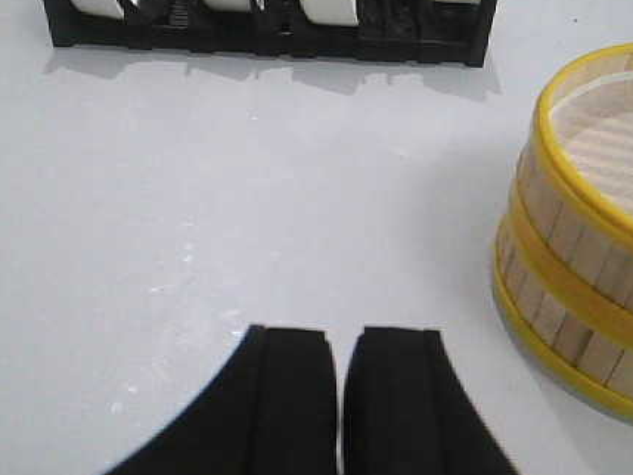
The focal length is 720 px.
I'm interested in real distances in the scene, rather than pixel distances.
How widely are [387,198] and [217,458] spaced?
474 mm

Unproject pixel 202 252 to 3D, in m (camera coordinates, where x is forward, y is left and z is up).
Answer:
(0.502, 0.078, -0.011)

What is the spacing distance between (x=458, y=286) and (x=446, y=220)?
65mm

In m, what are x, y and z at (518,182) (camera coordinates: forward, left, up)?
(0.437, -0.124, 0.034)

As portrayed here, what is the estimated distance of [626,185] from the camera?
0.411m

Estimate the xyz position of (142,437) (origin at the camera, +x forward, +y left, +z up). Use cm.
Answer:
(40.3, 9.5, -10.9)

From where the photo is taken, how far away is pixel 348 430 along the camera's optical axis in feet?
0.327

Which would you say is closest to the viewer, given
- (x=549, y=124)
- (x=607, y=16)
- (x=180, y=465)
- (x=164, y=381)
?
(x=180, y=465)

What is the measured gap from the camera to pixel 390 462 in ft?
0.273

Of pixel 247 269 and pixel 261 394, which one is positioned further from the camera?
pixel 247 269

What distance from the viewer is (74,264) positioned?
490 millimetres

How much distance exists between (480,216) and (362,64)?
0.716 ft

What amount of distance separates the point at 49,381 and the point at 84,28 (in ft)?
1.212

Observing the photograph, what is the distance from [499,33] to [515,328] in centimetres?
38.4

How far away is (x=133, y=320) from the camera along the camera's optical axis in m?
0.458

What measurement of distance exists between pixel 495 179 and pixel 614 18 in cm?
31.7

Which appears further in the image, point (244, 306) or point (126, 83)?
point (126, 83)

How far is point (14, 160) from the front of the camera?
0.562 metres

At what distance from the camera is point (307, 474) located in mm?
82

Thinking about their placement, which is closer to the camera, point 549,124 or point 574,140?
point 549,124

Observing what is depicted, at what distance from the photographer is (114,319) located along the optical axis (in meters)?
0.459

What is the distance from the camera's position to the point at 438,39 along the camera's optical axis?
2.183 feet

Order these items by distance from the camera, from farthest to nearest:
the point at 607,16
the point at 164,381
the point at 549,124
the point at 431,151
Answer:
the point at 607,16, the point at 431,151, the point at 164,381, the point at 549,124
